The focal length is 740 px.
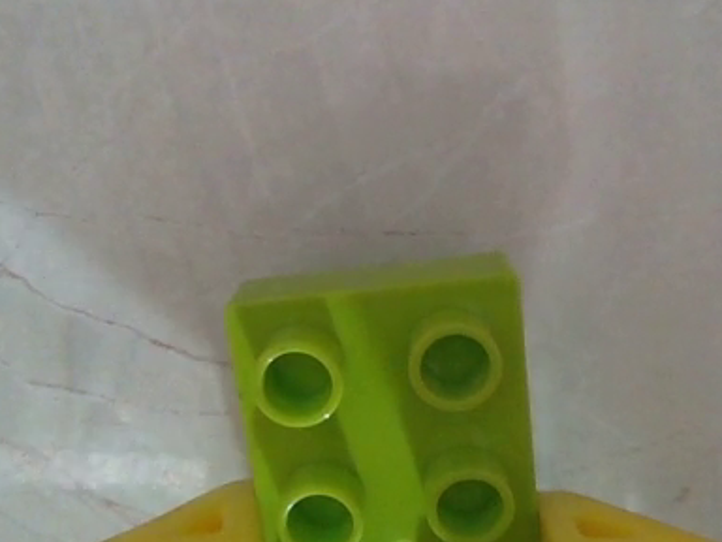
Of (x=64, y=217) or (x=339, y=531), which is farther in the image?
(x=64, y=217)

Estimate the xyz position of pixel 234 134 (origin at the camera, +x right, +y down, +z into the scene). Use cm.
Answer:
(-1.7, -1.8, 10.0)

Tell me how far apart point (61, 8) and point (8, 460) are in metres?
0.06

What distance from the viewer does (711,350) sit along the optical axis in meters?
0.10

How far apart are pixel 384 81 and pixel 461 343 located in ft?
0.13

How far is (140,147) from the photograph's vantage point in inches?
3.96

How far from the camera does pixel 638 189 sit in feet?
0.32

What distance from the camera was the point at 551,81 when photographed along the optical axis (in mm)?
95

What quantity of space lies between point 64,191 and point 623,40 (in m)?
0.08

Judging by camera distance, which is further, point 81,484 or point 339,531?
point 81,484

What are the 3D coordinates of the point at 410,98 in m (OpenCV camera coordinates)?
(0.007, -0.023, 0.097)

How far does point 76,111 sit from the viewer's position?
0.10 meters

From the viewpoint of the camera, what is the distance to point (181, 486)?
108 mm

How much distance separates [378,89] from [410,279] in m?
0.03

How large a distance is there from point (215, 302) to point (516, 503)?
48 millimetres

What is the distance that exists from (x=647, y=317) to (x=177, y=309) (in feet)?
0.21

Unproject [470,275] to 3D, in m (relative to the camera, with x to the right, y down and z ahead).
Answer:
(0.012, 0.000, 0.078)

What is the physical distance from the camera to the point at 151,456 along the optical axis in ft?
0.35

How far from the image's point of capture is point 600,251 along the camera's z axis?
0.10 m

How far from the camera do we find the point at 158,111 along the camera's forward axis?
0.327 ft
